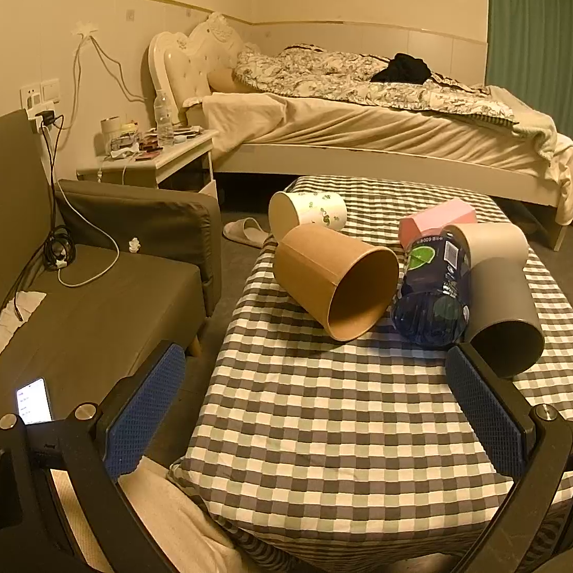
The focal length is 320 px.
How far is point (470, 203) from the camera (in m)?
0.540
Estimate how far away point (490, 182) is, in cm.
125.2
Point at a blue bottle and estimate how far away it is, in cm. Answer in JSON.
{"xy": [431, 309], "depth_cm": 24.3}
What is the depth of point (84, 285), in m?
0.611
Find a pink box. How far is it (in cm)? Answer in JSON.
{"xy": [454, 213], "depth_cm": 37.4}
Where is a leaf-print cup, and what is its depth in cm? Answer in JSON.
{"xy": [290, 209], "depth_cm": 36.4}
